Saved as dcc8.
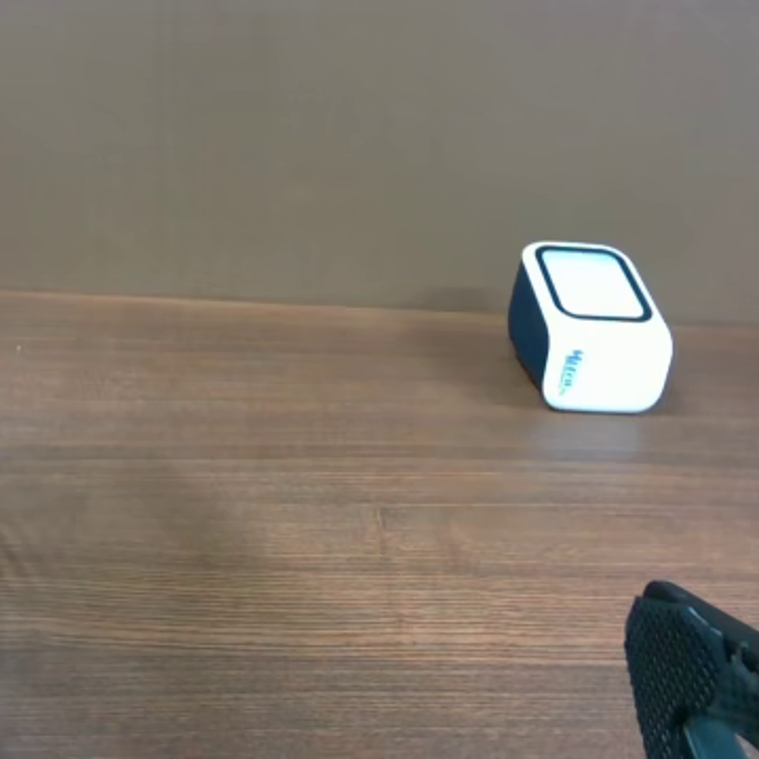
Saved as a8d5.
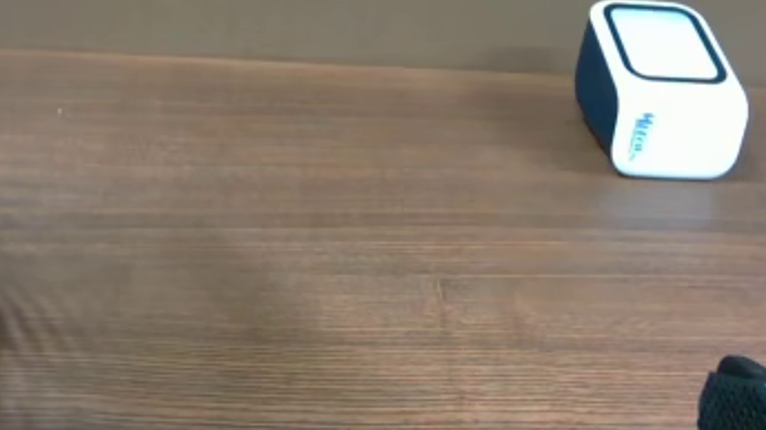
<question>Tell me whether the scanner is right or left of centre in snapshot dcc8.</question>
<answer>right</answer>
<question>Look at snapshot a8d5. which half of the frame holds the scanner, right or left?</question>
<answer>right</answer>
